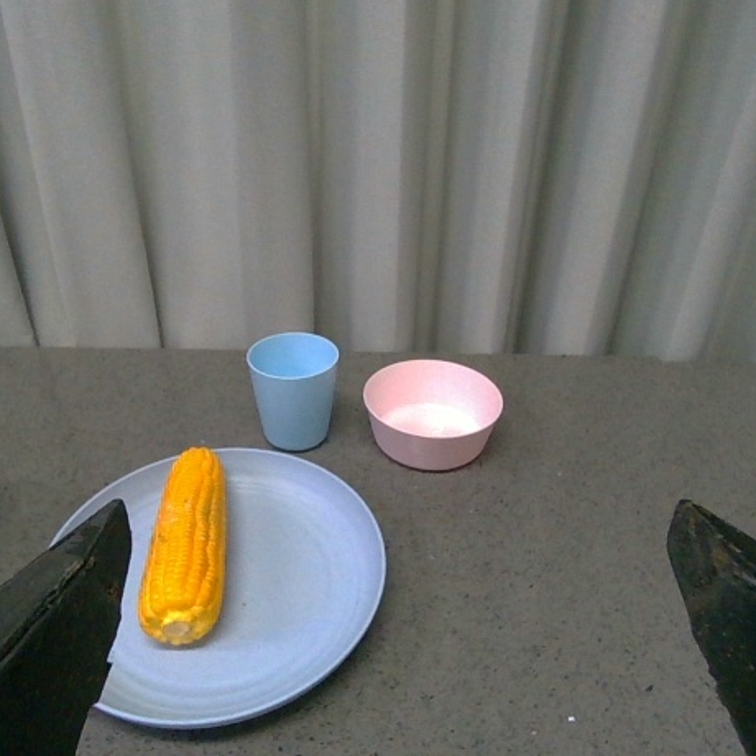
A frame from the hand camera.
Question: In image coordinates where y increases downward, which object has the bigger y value: the blue cup or the corn?
(A) the corn (B) the blue cup
Answer: A

Question: Does the corn come after or before the image centre in a left-to-right scan?
(A) after (B) before
Answer: B

